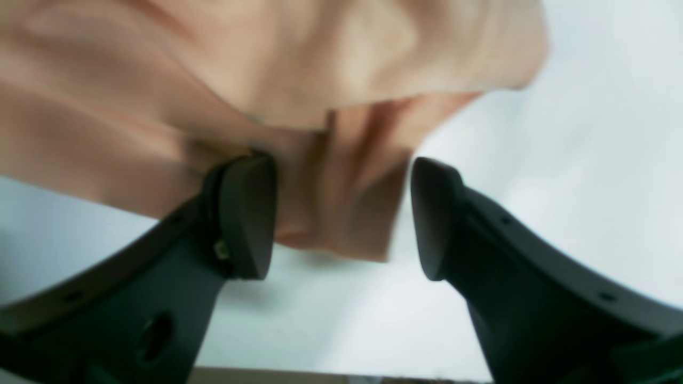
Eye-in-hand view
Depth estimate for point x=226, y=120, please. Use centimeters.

~10.7 cm

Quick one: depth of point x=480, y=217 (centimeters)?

~7.5 cm

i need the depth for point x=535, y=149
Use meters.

~0.143 m

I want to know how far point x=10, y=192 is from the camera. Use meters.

~0.123 m

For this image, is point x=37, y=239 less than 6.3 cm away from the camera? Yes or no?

No

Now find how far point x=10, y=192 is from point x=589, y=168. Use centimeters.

~27.1 cm

